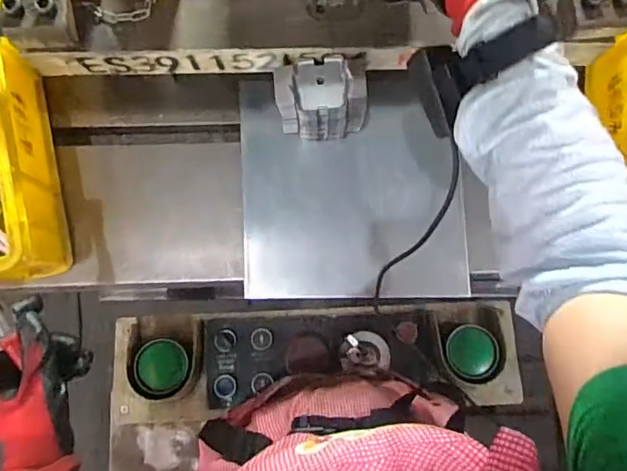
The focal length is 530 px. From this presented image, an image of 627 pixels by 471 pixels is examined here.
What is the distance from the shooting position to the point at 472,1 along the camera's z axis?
13.71 inches

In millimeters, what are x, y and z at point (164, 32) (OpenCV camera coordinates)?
(-149, -203, 529)

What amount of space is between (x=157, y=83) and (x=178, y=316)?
12.64 inches

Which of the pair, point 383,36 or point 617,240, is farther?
point 383,36

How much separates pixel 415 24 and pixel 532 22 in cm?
19.6

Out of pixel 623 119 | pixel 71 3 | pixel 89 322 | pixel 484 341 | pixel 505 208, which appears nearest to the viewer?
pixel 505 208

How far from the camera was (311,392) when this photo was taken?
0.562 meters

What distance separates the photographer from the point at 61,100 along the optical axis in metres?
0.666

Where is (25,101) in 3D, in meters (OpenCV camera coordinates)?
(-0.327, -0.152, 0.597)

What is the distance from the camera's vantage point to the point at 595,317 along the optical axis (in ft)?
1.067

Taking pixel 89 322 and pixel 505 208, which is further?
pixel 89 322

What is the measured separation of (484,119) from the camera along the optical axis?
1.219 feet

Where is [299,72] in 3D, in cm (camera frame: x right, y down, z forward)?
(-1.4, -16.5, 53.4)

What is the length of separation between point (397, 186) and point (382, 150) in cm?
4.7

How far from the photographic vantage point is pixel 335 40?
52.6cm

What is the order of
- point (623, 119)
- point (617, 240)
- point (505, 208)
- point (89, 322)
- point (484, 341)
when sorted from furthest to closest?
point (89, 322) > point (484, 341) > point (623, 119) > point (505, 208) > point (617, 240)

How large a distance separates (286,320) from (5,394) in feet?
1.272

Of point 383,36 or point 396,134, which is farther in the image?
point 396,134

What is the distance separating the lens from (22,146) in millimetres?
566

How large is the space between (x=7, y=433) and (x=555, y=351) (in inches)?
16.07

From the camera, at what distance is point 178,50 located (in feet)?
1.701

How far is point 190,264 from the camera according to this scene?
61.7 centimetres

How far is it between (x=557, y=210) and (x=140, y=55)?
0.416m
